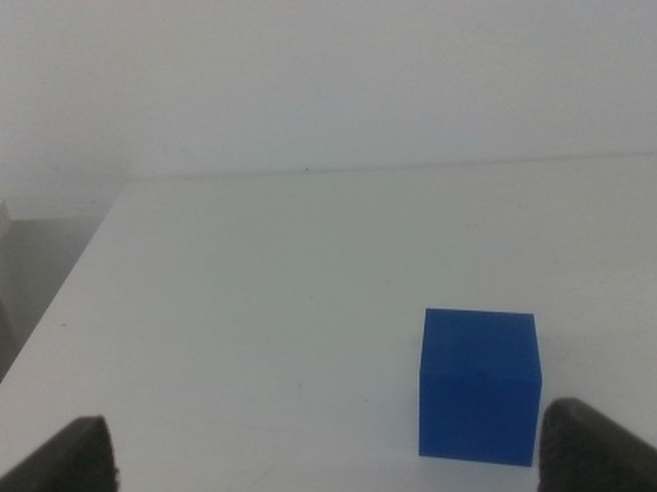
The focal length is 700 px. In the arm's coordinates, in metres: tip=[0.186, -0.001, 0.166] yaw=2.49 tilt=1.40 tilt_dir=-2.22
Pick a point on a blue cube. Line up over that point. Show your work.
Blue cube: at (482, 370)
Where the gripper would land: below the image
Offset right in the image: about 0.066 m
Offset up in the image: about 0.152 m
Image right, in the arm's axes = (cos(yaw), sin(yaw)) = (cos(2.49), sin(2.49)) = (-0.795, 0.606)
Image up, in the arm's axes = (-sin(yaw), cos(yaw)) = (-0.606, -0.795)
Move = offset right * image right + offset up * image up = 0.066 * (-0.795, 0.606) + 0.152 * (-0.606, -0.795) = (-0.145, -0.081) m
Goal = tip + move = (0.186, -0.001) + (-0.145, -0.081) = (0.041, -0.082) m
Length of the move = sqrt((-0.145)^2 + (-0.081)^2) = 0.166 m
Lined up before the move (within 0.02 m)? 0.166 >= 0.02, so no
